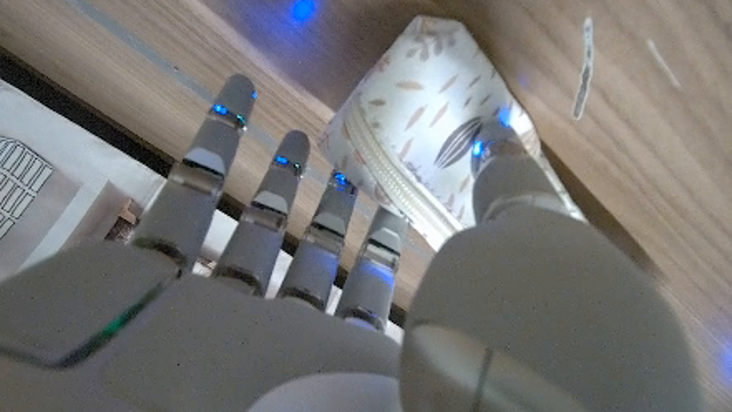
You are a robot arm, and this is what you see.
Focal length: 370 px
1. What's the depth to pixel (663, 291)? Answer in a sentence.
Seen from the camera, pixel (663, 291) lies at a depth of 20.1 cm.
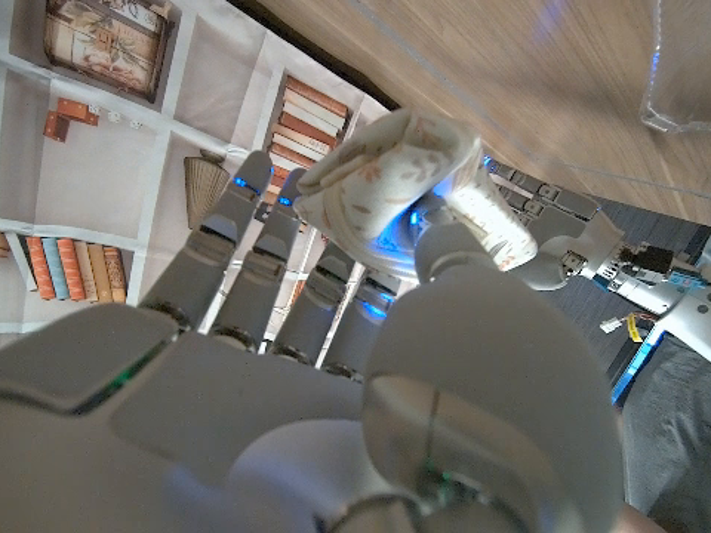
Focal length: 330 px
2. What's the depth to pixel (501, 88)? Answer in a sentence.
Seen from the camera, pixel (501, 88) lies at a depth of 46.1 cm.
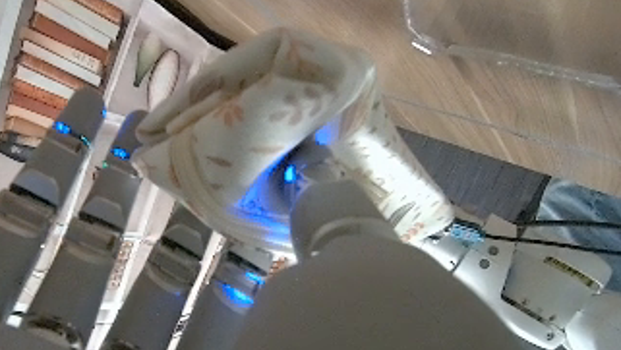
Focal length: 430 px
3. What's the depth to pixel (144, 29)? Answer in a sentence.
Seen from the camera, pixel (144, 29) lies at a depth of 70.0 cm.
